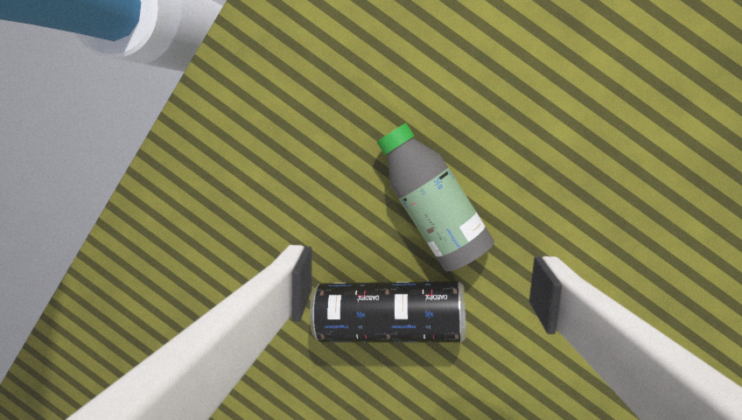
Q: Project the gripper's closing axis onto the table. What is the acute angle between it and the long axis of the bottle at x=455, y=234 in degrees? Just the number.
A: 55
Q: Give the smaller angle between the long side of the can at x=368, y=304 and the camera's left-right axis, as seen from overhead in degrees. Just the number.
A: 4
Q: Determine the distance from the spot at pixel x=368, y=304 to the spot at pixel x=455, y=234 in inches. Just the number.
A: 3.8
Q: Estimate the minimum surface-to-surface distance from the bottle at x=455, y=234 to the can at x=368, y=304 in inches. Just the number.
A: 0.4
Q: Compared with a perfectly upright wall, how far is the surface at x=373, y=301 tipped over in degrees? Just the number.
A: 49
